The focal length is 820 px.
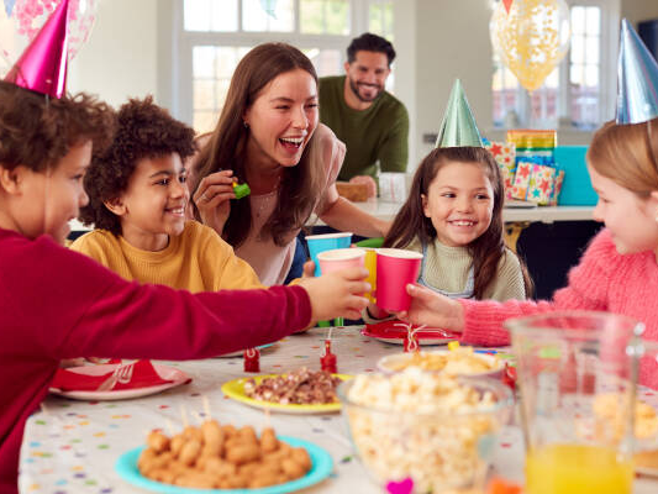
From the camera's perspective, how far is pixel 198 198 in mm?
2319

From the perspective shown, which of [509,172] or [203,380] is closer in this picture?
[203,380]

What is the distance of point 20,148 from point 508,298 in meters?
1.40

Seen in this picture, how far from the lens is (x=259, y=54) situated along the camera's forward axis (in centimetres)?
243

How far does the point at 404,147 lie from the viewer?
564 cm

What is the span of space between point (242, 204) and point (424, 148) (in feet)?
18.6

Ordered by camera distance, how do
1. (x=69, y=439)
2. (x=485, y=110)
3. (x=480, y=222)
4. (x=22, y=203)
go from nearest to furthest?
1. (x=69, y=439)
2. (x=22, y=203)
3. (x=480, y=222)
4. (x=485, y=110)

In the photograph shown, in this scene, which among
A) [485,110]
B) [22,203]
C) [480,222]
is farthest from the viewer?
[485,110]

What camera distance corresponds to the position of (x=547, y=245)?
434 cm

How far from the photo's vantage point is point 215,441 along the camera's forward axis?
97cm

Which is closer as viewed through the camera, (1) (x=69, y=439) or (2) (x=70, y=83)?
(1) (x=69, y=439)

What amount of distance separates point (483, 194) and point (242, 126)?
751mm

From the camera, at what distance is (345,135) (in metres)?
5.50

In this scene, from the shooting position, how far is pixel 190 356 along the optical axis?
1.31 m

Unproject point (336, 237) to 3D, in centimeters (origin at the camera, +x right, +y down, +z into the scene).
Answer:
(1, -2, 165)

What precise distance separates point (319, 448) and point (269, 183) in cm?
165

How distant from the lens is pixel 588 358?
2.78ft

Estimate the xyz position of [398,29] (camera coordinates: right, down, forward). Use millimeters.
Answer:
(676, -2131, 8035)

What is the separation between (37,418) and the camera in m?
1.23

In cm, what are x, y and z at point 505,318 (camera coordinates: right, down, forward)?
(37, 15, 170)

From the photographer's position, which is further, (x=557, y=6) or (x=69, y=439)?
(x=557, y=6)

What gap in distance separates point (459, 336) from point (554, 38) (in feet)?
11.3

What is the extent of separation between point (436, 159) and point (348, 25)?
6.19 meters
